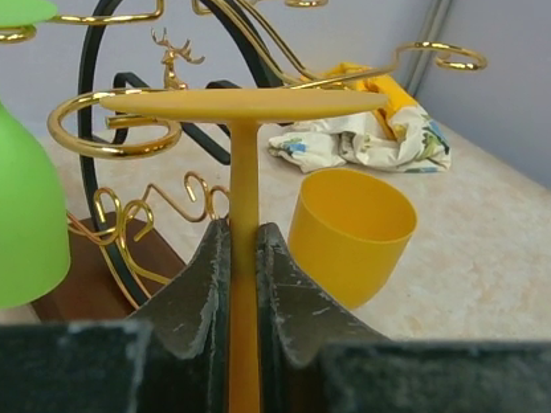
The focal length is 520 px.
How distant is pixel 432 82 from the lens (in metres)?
1.004

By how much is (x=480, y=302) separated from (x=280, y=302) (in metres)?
0.526

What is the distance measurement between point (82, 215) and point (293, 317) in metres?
0.494

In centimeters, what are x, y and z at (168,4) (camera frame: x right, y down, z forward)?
(-14.1, -26.8, 66.1)

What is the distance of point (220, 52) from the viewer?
0.750 m

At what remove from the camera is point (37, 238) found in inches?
11.44

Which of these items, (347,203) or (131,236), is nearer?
(347,203)

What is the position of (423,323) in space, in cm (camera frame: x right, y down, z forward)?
(14.2, 11.2, 51.8)

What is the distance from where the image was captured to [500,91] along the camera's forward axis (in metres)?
0.901

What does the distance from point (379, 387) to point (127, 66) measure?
70.9cm

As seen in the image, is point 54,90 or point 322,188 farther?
point 54,90

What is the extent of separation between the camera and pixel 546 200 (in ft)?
2.580

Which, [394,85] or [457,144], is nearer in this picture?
[394,85]

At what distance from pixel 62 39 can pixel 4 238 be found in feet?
1.362

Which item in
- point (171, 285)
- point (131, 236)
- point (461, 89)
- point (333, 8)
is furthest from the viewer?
point (461, 89)

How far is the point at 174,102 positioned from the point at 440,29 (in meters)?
0.955

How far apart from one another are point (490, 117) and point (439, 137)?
202mm

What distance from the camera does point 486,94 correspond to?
919 mm

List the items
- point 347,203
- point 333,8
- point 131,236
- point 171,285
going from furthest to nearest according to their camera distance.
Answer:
1. point 333,8
2. point 131,236
3. point 347,203
4. point 171,285

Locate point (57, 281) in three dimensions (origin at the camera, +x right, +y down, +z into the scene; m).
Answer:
(-0.135, 0.046, 0.316)

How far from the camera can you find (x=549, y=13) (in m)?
0.810

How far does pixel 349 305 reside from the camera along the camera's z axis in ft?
1.204

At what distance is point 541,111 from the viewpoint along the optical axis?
852mm
